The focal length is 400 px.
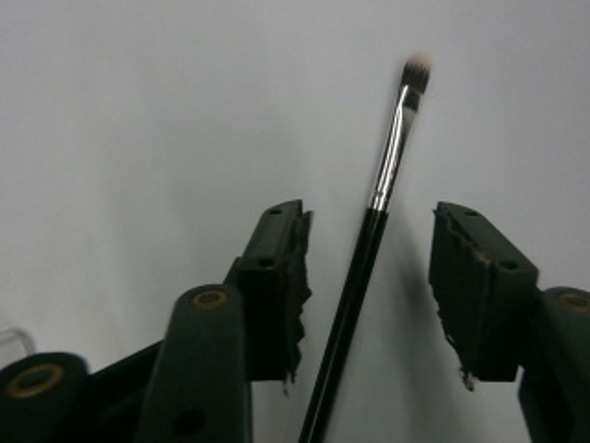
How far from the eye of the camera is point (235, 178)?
147 mm

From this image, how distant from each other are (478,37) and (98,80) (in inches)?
5.56

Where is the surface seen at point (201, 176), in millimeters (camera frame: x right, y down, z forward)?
(-33, -16, 150)

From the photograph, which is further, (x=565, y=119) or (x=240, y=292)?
(x=565, y=119)

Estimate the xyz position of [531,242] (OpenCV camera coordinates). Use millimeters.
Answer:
(76, 7, 121)

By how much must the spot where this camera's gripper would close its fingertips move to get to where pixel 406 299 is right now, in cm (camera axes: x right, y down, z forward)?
(1.7, 1.8, 1.8)

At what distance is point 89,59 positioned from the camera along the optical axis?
0.163 metres

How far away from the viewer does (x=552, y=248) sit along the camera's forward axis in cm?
11.9

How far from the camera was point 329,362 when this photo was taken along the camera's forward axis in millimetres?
133

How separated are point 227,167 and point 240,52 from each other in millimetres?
42

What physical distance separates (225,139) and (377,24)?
6.7cm

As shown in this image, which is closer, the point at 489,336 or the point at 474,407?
the point at 489,336

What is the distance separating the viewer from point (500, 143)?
12.5 centimetres

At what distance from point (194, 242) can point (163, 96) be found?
0.056 m

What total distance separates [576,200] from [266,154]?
4.08 inches

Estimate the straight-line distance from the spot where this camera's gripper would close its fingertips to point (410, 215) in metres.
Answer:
0.028

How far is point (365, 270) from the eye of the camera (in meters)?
0.131

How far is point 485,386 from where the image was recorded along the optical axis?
122 mm

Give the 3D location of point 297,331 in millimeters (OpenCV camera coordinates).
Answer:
(1, 25, 92)

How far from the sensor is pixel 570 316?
0.061 meters

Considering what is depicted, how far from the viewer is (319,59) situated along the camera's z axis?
14.2 centimetres

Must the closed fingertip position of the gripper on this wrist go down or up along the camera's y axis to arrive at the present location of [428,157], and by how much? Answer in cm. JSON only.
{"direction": "up", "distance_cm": 2.9}

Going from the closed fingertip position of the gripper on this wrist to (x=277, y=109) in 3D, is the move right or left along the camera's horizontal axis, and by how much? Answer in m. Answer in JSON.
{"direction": "left", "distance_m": 0.026}

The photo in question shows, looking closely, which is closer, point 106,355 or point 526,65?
point 526,65

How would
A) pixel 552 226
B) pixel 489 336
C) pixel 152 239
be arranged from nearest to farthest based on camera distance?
1. pixel 489 336
2. pixel 552 226
3. pixel 152 239

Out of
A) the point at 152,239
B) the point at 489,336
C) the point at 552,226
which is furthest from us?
the point at 152,239

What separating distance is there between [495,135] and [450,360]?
7.5cm
